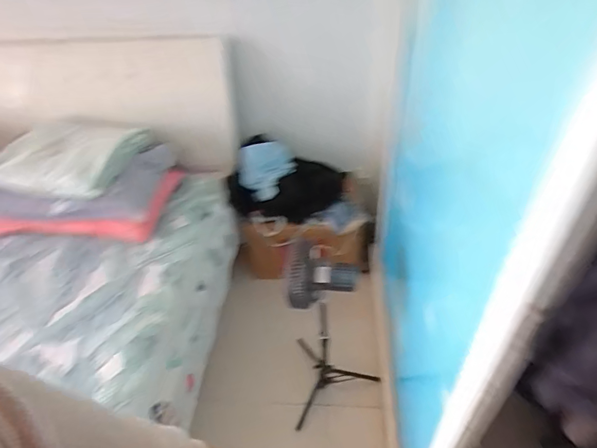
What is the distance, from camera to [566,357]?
1.179 feet

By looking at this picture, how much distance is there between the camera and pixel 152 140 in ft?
5.34

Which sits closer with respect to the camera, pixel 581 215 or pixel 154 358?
pixel 581 215

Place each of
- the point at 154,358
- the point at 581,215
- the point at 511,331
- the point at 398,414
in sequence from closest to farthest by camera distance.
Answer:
the point at 581,215 → the point at 511,331 → the point at 154,358 → the point at 398,414

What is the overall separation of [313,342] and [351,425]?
307 millimetres

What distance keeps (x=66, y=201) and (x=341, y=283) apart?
1.08 metres

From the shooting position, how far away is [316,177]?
1668mm

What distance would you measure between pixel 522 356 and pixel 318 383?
1186mm

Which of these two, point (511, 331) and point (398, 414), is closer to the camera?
point (511, 331)

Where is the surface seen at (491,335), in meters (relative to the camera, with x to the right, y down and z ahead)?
(0.217, 0.125, 0.452)

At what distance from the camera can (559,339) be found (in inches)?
14.30

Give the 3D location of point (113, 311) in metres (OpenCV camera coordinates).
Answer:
(-0.576, 0.274, 1.257)

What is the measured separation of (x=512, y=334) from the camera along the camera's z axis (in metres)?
0.41

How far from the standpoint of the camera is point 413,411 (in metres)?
1.36

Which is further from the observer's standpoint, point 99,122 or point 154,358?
point 99,122

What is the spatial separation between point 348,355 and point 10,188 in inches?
56.83

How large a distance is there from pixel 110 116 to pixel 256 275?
1231mm

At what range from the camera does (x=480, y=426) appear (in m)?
0.54

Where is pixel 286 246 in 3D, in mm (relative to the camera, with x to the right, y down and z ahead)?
(-52, 96, 1719)

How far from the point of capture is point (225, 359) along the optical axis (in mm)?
1444

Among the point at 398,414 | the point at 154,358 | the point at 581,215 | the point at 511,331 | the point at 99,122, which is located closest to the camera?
the point at 581,215

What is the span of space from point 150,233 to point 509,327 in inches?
52.19

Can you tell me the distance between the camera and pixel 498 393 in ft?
1.58
